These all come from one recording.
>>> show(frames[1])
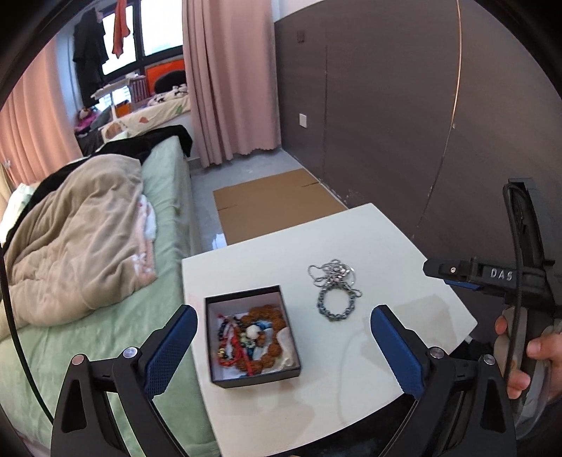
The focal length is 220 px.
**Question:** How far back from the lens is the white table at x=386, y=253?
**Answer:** From the viewpoint of this photo, the white table at x=386, y=253 is 38.3 centimeters away.

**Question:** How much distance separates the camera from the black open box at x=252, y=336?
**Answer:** Along the camera's viewing axis, the black open box at x=252, y=336 is 26.3 centimeters out.

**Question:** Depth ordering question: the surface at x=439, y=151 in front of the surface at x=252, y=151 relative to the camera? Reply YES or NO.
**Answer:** YES

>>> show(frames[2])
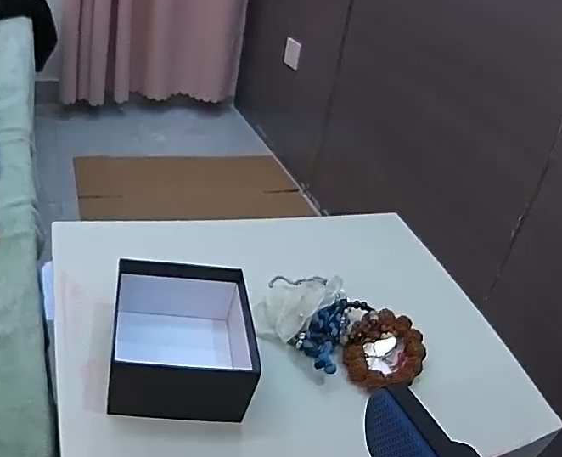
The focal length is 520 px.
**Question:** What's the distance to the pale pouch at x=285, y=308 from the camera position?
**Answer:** Measured from the camera, the pale pouch at x=285, y=308 is 48.0 centimeters away.

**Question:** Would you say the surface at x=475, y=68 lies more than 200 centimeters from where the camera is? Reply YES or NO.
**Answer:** NO

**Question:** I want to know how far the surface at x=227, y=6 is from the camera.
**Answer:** As far as I can tell, the surface at x=227, y=6 is 179.1 centimeters from the camera.

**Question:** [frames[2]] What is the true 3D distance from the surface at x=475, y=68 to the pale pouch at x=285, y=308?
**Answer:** A string stretched from the surface at x=475, y=68 to the pale pouch at x=285, y=308 would measure 75.0 centimeters.

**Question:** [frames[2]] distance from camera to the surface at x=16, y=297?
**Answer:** The surface at x=16, y=297 appears at a camera distance of 43.1 centimeters.

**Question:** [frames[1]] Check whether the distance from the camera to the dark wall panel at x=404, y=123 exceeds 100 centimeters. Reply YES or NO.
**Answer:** NO

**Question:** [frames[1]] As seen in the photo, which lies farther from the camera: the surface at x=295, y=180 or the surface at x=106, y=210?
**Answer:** Comparing the surface at x=295, y=180 with the surface at x=106, y=210, the object at greater depth is the surface at x=295, y=180.

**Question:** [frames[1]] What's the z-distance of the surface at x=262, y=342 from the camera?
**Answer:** Relative to the camera, the surface at x=262, y=342 sits at a depth of 26.4 centimeters.

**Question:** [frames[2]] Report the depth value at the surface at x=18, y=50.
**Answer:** The range from the camera to the surface at x=18, y=50 is 102.2 centimeters.

